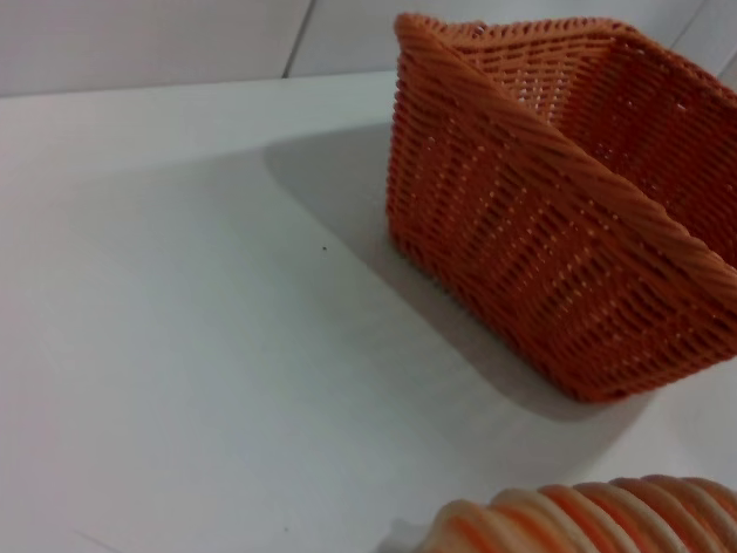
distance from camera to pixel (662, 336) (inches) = 10
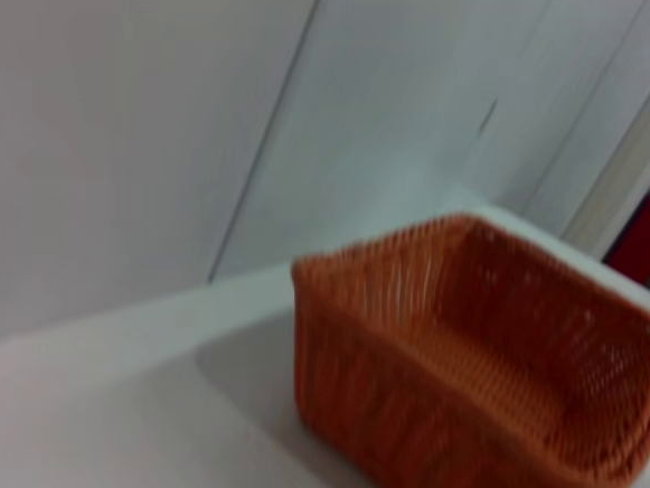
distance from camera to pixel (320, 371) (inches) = 15
